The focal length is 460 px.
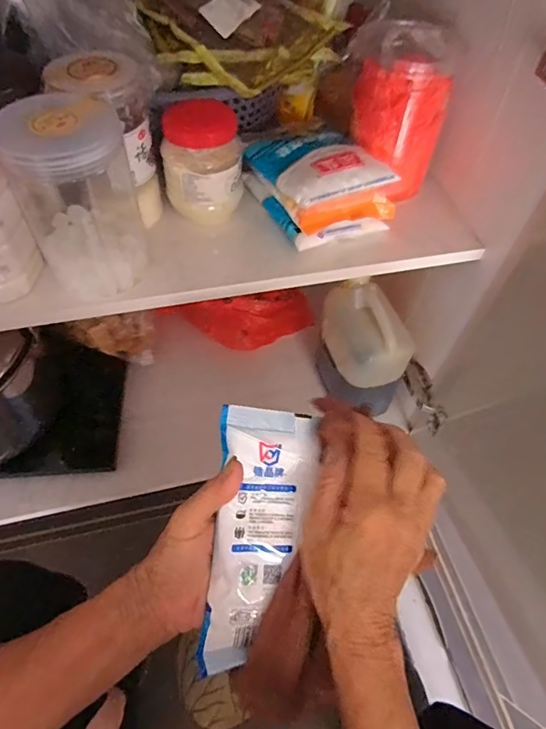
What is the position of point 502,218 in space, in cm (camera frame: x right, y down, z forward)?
(24.5, -15.5, 48.8)

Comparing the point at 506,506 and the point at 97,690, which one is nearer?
the point at 97,690

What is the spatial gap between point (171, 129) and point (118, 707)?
658mm

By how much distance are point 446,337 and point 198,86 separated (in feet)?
1.40

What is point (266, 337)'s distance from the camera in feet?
2.74

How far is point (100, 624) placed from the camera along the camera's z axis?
292mm

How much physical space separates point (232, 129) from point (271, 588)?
0.42m

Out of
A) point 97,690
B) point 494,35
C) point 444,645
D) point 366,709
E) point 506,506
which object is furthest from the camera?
point 506,506

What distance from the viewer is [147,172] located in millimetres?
472

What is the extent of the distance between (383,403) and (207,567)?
50.2cm

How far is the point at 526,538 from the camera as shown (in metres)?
0.80

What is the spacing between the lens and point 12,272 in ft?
1.37

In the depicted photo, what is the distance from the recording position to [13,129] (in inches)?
13.76

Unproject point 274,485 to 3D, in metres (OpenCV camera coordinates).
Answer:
(0.001, 0.083, 0.313)

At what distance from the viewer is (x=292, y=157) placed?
1.567ft

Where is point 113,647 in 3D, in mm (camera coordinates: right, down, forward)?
(-101, 179, 289)

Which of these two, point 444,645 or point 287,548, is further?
point 444,645

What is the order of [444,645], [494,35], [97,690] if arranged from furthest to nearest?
[444,645] > [494,35] > [97,690]

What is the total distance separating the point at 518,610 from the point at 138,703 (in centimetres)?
62.7

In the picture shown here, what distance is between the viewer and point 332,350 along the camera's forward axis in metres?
0.70

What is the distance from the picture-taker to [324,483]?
29.3 centimetres

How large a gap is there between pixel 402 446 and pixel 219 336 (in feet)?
1.79
